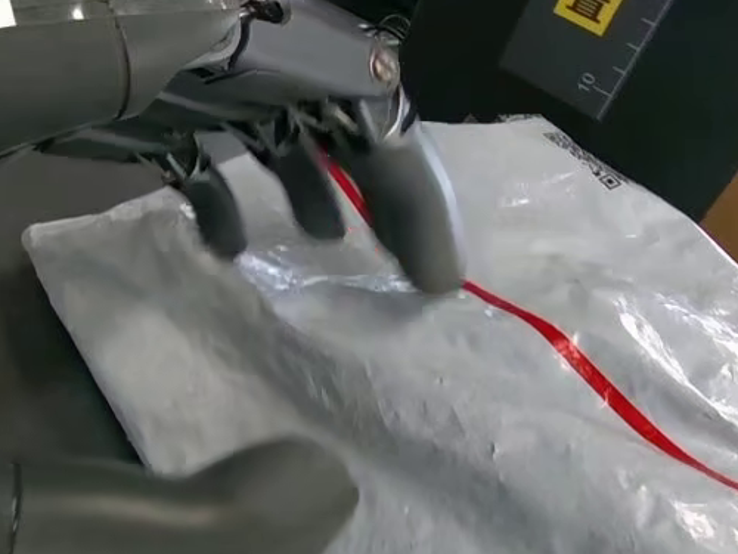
depth check: the spot at pixel (450, 62) vs the spot at pixel (657, 74), which is farther
Answer: the spot at pixel (450, 62)
distance from the spot at pixel (657, 74) to the spot at pixel (661, 124)?
Answer: 0.7 inches
Give the depth of the spot at pixel (661, 124) relative to the camera.
Answer: 9.4 inches
Estimate the camera's range to the spot at pixel (682, 120).
Answer: 9.2 inches
Compute the depth of the spot at pixel (540, 58) in camera coordinates.
Answer: 10.1 inches
